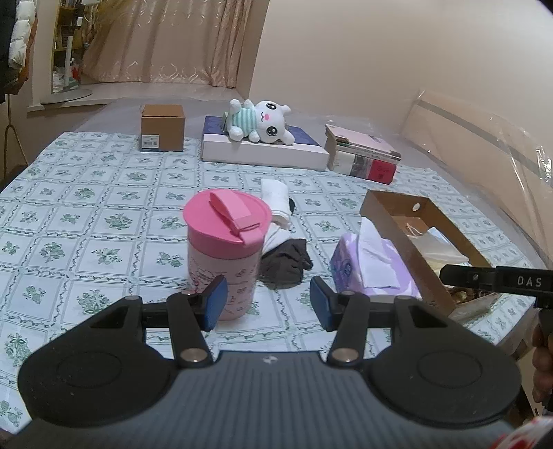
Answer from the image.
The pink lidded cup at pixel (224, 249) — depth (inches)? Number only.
9
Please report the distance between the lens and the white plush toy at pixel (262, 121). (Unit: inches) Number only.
25
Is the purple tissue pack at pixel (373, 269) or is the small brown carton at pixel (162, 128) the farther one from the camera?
small brown carton
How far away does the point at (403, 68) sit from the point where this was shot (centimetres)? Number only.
145
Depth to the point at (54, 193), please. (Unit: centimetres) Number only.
40
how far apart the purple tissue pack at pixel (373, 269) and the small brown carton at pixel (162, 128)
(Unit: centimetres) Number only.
61
